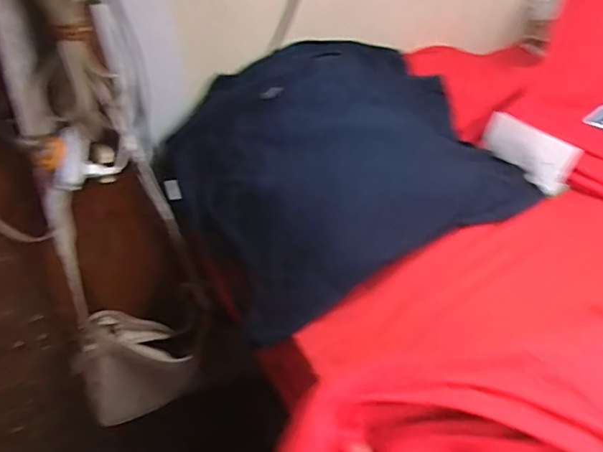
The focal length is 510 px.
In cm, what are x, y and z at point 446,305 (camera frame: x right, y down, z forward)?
(18.9, 10.4, 65.5)

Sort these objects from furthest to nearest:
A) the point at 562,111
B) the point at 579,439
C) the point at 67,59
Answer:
the point at 562,111 → the point at 67,59 → the point at 579,439

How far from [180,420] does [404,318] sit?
29.08 inches

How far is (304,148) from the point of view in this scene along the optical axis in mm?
689

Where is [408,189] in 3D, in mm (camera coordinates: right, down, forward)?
(147, -50, 691)

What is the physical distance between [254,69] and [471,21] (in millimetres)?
530

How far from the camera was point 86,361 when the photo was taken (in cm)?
80.8

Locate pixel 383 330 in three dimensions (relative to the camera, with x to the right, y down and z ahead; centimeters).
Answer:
(10.4, 13.1, 63.5)

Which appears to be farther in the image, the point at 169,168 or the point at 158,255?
the point at 158,255

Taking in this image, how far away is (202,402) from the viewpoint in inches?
46.40

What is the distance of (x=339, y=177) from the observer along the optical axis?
0.668 meters

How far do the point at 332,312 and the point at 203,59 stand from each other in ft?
1.377

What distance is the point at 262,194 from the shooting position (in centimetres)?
70.1

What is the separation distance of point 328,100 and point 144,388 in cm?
55.6

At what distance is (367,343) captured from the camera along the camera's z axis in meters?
0.629

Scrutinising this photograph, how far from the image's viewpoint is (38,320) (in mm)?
814

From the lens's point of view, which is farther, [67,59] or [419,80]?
[419,80]

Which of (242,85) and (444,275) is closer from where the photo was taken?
(444,275)

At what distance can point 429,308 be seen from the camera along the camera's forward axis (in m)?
0.651

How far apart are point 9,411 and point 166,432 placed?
35.6 cm

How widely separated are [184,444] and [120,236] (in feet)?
2.000

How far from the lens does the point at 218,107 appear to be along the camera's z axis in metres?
0.759

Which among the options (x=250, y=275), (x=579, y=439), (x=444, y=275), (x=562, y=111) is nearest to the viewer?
(x=579, y=439)
